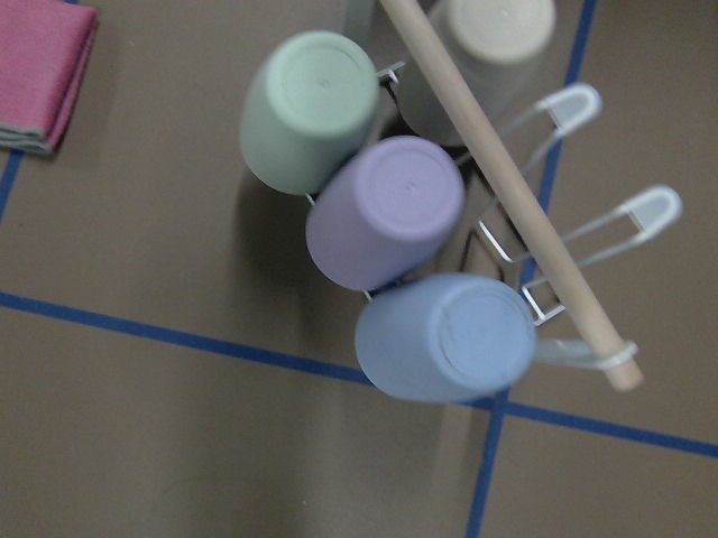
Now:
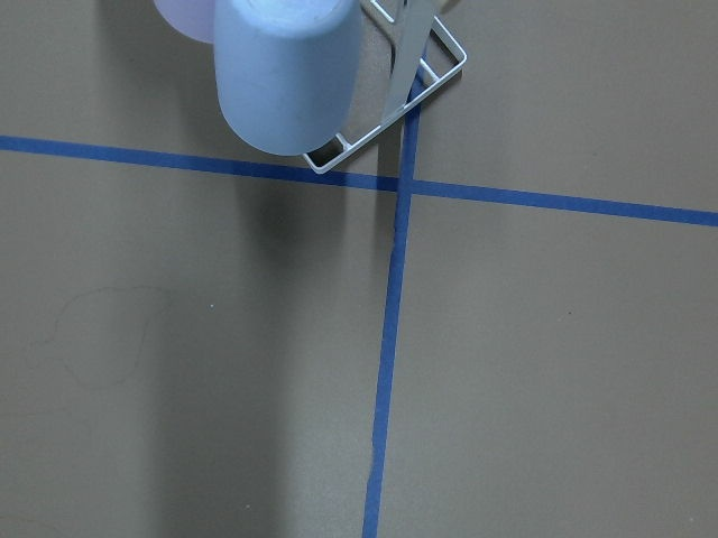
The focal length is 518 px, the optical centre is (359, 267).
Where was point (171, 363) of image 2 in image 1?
out of view
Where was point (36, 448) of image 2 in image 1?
out of view
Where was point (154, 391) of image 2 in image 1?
out of view
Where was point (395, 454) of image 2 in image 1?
out of view
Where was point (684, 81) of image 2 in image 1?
out of view
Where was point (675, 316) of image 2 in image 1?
out of view
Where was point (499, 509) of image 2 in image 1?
out of view
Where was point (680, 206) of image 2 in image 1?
out of view
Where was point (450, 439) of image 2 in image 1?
out of view
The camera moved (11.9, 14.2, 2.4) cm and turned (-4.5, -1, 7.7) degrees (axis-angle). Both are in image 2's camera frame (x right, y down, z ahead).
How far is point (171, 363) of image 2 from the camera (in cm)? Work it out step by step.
Match in image 1: out of view, so can't triangulate
Estimated depth ≈ 36.0 cm
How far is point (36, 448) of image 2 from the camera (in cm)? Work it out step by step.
Match in image 1: out of view, so can't triangulate
Estimated depth ≈ 35.4 cm
